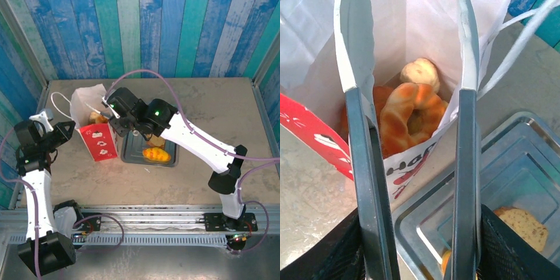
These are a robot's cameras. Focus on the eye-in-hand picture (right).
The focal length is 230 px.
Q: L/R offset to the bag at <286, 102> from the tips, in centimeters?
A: Roughly 8.6 centimeters left for the bag at <286, 102>.
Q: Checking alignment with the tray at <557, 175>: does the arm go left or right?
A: Easy: right.
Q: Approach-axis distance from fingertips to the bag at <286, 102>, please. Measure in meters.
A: The bag at <286, 102> is 0.068 meters ahead.
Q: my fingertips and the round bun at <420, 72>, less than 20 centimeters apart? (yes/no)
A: No.
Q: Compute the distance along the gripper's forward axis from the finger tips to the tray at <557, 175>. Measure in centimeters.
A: 26.8 centimeters.
